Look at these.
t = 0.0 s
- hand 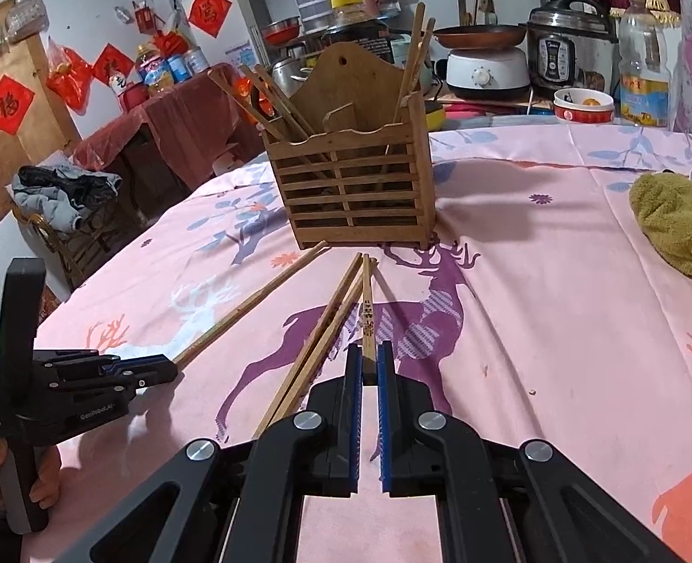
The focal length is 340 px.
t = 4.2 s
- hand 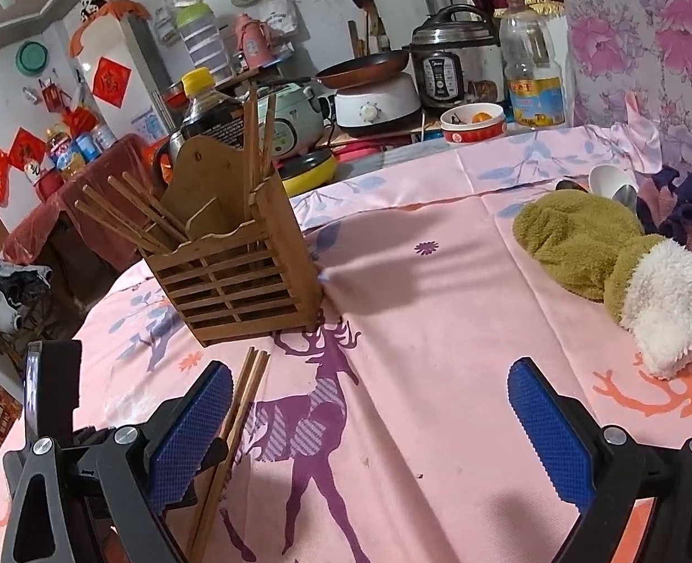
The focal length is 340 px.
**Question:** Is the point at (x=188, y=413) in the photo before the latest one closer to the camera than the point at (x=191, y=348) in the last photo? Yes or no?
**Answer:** Yes

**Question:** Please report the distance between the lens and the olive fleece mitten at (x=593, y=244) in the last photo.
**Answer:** 199 mm

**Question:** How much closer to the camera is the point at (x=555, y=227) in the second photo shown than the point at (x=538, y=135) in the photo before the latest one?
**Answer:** 204 mm

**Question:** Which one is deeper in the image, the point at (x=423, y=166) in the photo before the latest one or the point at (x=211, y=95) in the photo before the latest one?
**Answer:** The point at (x=211, y=95) in the photo before the latest one

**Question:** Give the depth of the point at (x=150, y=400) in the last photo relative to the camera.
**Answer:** 303 mm

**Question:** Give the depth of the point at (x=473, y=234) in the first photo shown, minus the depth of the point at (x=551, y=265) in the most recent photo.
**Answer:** 65 mm

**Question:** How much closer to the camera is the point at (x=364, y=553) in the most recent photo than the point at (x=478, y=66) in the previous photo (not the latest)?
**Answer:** 506 mm

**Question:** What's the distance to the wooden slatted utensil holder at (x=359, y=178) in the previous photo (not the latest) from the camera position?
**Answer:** 291 mm

